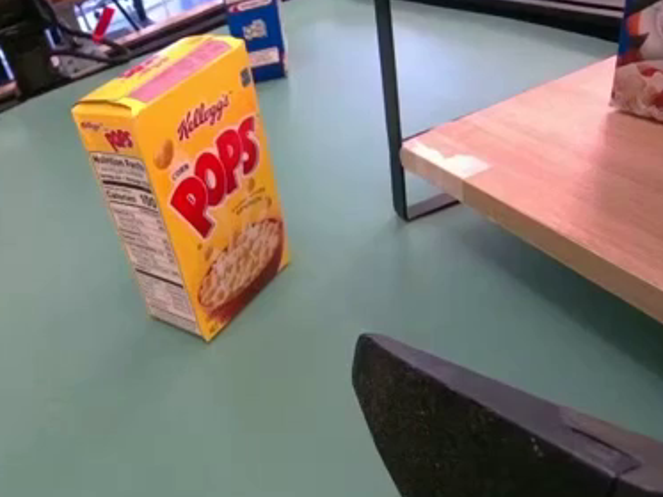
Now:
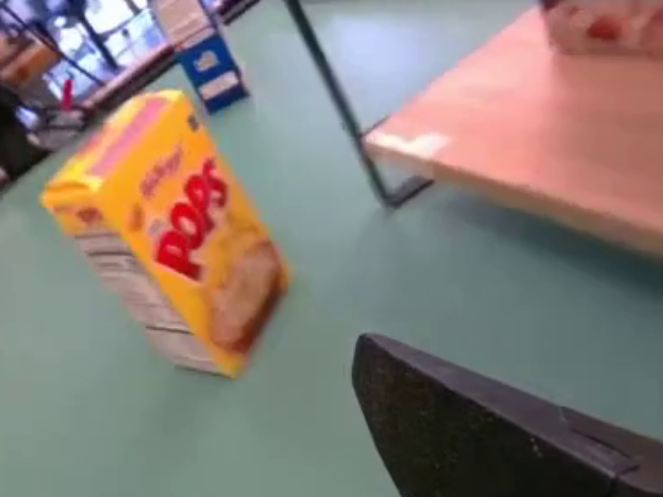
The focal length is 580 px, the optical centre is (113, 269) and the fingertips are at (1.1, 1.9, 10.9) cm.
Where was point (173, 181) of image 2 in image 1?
[210, 130]
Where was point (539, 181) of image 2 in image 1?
[570, 227]
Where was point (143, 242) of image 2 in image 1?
[165, 181]
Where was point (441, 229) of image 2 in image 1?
[450, 254]
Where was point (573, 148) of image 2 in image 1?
[610, 203]
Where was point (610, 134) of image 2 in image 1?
[651, 199]
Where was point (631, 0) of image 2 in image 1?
out of view
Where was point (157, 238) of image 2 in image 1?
[179, 182]
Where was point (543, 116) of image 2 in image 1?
[586, 166]
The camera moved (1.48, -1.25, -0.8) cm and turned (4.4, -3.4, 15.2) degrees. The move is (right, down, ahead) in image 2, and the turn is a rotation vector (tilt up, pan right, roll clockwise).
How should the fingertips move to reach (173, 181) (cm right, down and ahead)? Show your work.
Match in image 1: (210, 130)
Lens distortion: small
Corrected for the turn = (210, 130) rotated by (-4.4, 3.4, -15.2) degrees = (209, 150)
Parallax in x = 209 − 173 = 36 px
Pixels from centre = 209 − 113 = 96 px
Depth = (focal length × move right − pixels from centre × move ahead) ÷ parallax = (580 × 1.48 − 96 × (-0.8)) ÷ 36 = (858.4 − (-76.8)) ÷ 36 = 935.2 ÷ 36 = 26.0 cm
Right of the camera = (x − centre x) × depth ÷ focal length = (173 − 113) × 26.0 ÷ 580 = 2.7 cm
Down from the camera = (y − centre y) × depth ÷ focal length = (181 − 269) × 26.0 ÷ 580 = -3.9 cm
Offset = (right, down, depth) − fingertips = (2.7, -3.9, 26.0) − (1.1, 1.9, 10.9) = (1.6, -5.8, 15.1) cm
Would closing now pinch that exact spot? no
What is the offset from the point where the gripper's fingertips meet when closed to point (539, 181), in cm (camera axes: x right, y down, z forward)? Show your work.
Match in image 1: (570, 227)
Lens distortion: small
Corrected for the turn = (570, 227) rotated by (-4.4, 3.4, -15.2) degrees = (600, 143)
Parallax in x = 600 − 539 = 61 px
Pixels from centre = 600 − 113 = 487 px
Depth = (focal length × move right − pixels from centre × move ahead) ÷ parallax = (580 × 1.48 − 487 × (-0.8)) ÷ 61 = (858.4 − (-389.6)) ÷ 61 = 1248 ÷ 61 = 20.5 cm
Right of the camera ≈ 15.3 cm
Down from the camera ≈ -3.1 cm
Offset = (right, down, depth) − fingertips = (15.3, -3.1, 20.5) − (1.1, 1.9, 10.9) = (14.2, -5.0, 9.6) cm
Would closing now pinch that exact spot? no
